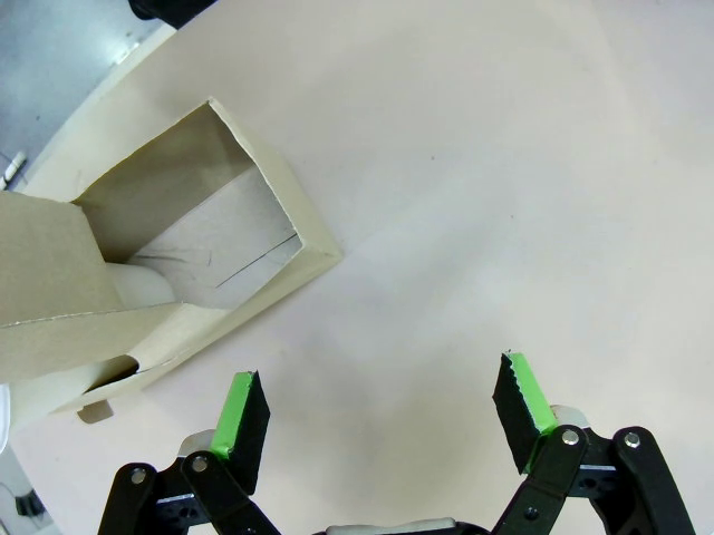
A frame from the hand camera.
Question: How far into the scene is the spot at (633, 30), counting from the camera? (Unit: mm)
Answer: 218 millimetres.

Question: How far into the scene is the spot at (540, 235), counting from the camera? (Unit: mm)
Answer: 224 millimetres.

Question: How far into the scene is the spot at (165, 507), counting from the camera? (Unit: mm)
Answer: 83 millimetres.

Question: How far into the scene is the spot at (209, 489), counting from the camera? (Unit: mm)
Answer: 80 millimetres.

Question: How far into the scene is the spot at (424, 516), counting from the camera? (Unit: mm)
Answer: 224 millimetres.

